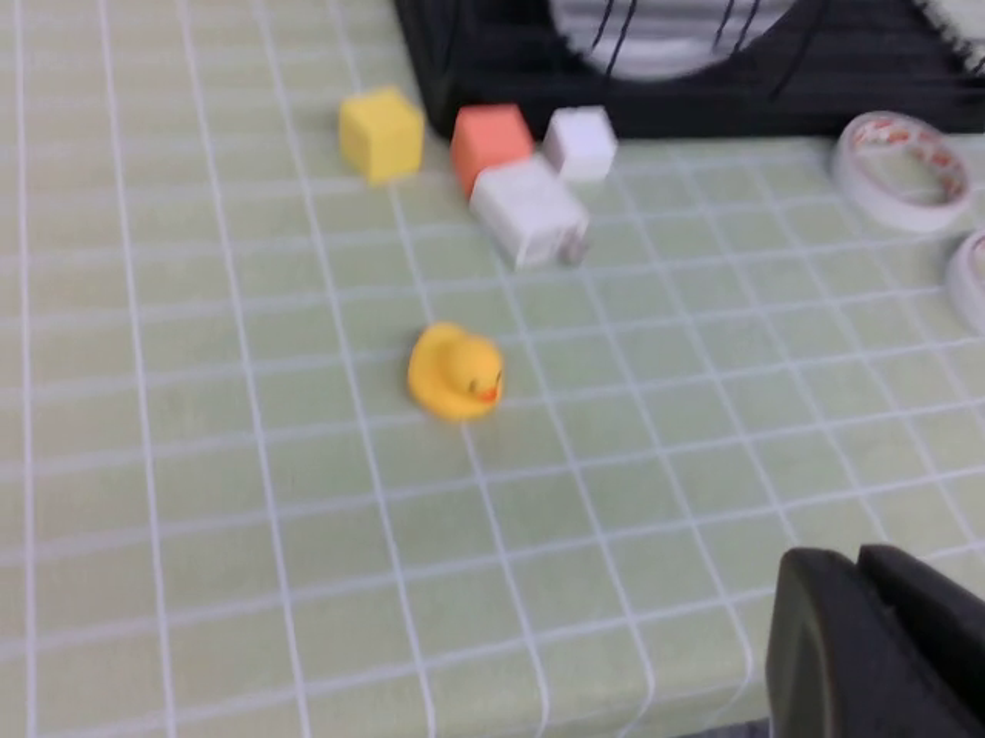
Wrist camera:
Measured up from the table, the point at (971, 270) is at 1.9 centimeters.
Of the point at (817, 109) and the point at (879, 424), the point at (879, 424) is lower.
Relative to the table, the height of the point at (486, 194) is 2.1 centimeters.
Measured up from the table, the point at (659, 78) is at 2.8 centimeters.
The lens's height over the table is 37.7 centimeters.
